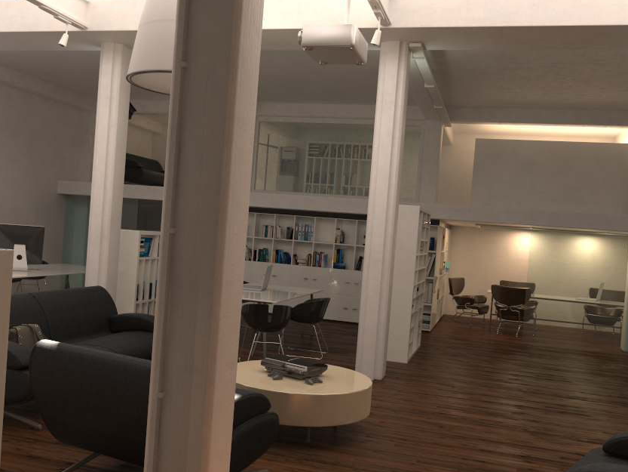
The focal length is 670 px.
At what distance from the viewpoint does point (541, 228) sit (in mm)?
14925

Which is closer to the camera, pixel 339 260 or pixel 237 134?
pixel 237 134

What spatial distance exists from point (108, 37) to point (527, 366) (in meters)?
9.16

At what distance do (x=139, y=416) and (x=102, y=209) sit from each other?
7166mm

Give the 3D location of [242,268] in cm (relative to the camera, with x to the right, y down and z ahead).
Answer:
(-44, 20, 409)

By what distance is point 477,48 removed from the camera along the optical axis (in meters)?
9.96

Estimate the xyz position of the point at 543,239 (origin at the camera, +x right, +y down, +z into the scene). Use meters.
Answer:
(5.08, 0.07, 14.92)

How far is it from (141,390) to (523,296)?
13.0 m

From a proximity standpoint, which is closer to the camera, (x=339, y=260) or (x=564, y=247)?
(x=564, y=247)

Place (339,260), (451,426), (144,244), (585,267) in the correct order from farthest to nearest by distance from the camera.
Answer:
(339,260) > (585,267) > (144,244) > (451,426)

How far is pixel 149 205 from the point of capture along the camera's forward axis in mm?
22431

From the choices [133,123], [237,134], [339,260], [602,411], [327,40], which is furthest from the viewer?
[133,123]

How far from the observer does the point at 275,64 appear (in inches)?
518

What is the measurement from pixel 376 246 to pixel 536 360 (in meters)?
4.96

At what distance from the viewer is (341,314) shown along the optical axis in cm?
1611

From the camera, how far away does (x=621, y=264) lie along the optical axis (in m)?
14.5

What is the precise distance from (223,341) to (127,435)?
142 centimetres

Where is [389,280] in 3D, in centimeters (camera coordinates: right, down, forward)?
(112, 66, 994)

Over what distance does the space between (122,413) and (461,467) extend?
337 centimetres

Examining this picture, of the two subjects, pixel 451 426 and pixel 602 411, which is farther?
pixel 602 411

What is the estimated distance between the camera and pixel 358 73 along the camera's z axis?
1339cm

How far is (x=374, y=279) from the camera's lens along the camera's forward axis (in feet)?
32.5

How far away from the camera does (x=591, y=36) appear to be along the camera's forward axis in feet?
29.6
